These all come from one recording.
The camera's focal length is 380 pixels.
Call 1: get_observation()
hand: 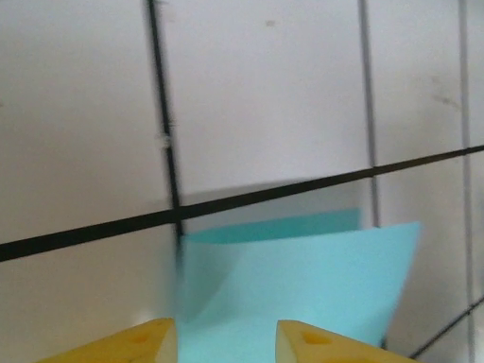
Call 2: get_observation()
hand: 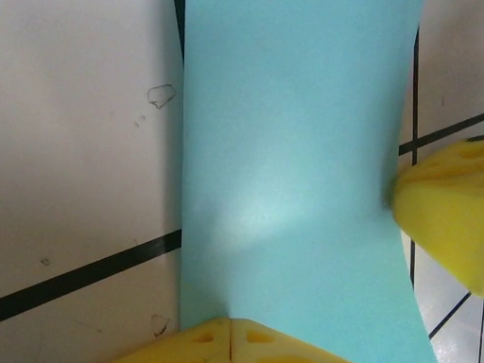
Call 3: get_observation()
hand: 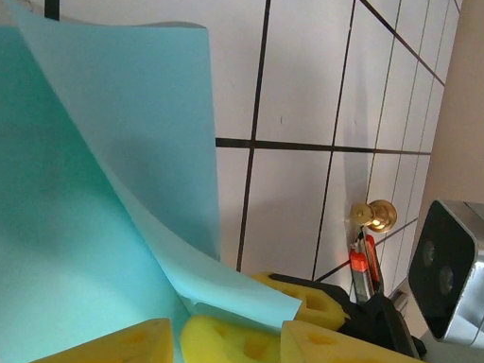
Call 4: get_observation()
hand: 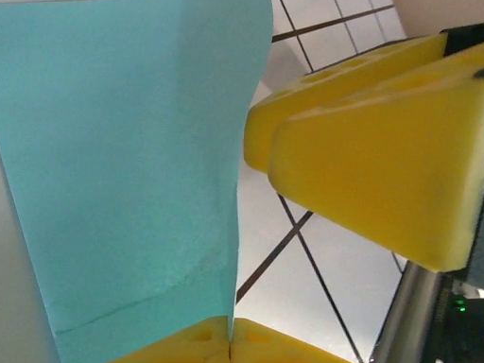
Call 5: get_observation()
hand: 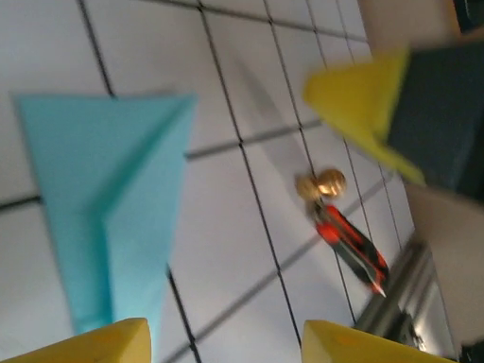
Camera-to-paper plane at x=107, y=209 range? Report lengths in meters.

0.179 m

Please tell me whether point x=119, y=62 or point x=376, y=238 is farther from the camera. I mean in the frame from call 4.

point x=119, y=62

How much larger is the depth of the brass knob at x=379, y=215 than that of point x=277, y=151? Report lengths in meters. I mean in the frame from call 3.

0.127 m

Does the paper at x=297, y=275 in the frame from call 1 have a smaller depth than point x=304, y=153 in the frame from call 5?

yes

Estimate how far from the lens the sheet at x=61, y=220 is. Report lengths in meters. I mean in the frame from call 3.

0.105 m

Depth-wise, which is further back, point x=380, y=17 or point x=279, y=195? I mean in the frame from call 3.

point x=380, y=17

